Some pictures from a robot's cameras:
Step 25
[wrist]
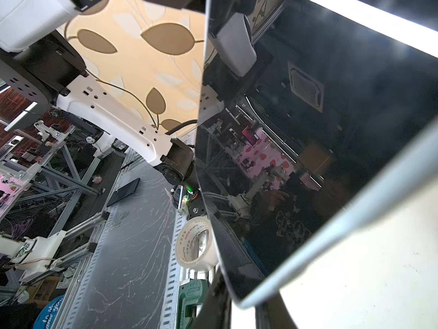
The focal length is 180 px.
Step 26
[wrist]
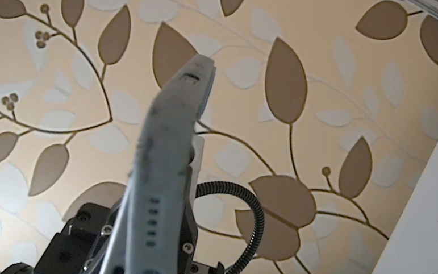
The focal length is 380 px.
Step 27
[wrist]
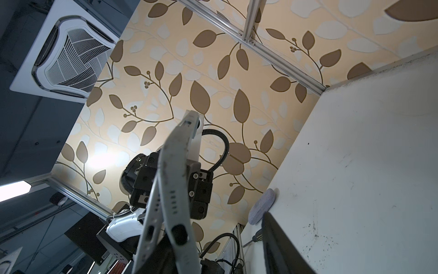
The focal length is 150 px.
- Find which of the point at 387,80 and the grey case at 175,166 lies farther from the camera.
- the point at 387,80
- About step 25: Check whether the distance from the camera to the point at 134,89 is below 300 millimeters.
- no
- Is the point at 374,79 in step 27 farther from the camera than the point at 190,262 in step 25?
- yes
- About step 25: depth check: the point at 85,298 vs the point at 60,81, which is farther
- the point at 85,298
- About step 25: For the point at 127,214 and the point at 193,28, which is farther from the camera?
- the point at 127,214
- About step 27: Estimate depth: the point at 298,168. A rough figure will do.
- 550 millimeters
